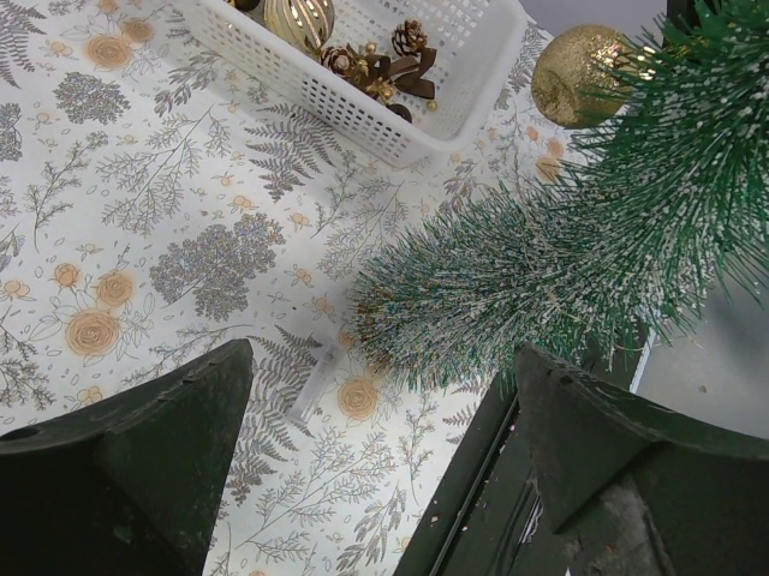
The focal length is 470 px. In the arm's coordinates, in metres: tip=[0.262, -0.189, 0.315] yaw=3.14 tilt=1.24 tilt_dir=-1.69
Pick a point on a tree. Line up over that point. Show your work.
Tree: at (559, 267)
Spot straight below the gripper: (270, 424)
Offset right in the picture ≈ 0.091 m
Offset up in the picture ≈ 0.051 m
Picture right, in the arm's axes = (cos(yaw), sin(yaw)) = (cos(3.14), sin(3.14)) = (-1.000, 0.002)
Picture up, in the arm's axes = (-sin(yaw), cos(yaw)) = (-0.002, -1.000)
Move = offset right × picture right + offset up × picture up = 0.091 × (-1.000, 0.002) + 0.051 × (-0.002, -1.000) = (-0.091, -0.051) m
Goal = tip + move = (0.262, -0.189) + (-0.091, -0.051) = (0.171, -0.240) m
Distance to move = √((-0.091)² + (-0.051)²) = 0.104 m
Lined up before the move (within 0.02 m)? 0.104 ≥ 0.02, so no
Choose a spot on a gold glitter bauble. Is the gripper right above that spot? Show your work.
Gold glitter bauble: at (567, 72)
Spot straight below the gripper: (270, 424)
Offset right in the picture ≈ 0.060 m
Offset up in the picture ≈ 0.102 m
Picture right, in the arm's axes = (cos(yaw), sin(yaw)) = (cos(3.14), sin(3.14)) = (-1.000, 0.002)
Picture up, in the arm's axes = (-sin(yaw), cos(yaw)) = (-0.002, -1.000)
Move = offset right × picture right + offset up × picture up = 0.060 × (-1.000, 0.002) + 0.102 × (-0.002, -1.000) = (-0.060, -0.102) m
Goal = tip + move = (0.262, -0.189) + (-0.060, -0.102) = (0.202, -0.291) m
Distance to move = √((-0.060)² + (-0.102)²) = 0.118 m
Lined up (within 0.02 m)? 0.118 ≥ 0.02, so no
